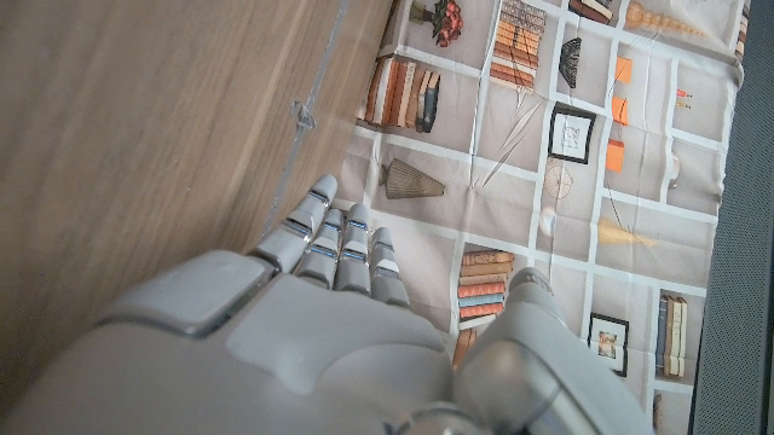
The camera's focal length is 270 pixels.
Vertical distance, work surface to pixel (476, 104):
22.8 cm
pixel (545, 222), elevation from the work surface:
44.1 cm
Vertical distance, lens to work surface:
9.7 cm
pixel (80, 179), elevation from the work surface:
0.0 cm
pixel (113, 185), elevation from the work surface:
0.0 cm
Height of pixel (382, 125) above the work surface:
5.4 cm
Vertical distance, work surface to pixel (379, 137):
5.5 cm
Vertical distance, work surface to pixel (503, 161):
31.8 cm
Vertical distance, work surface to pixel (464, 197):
25.7 cm
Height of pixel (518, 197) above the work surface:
37.0 cm
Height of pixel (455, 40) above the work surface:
14.7 cm
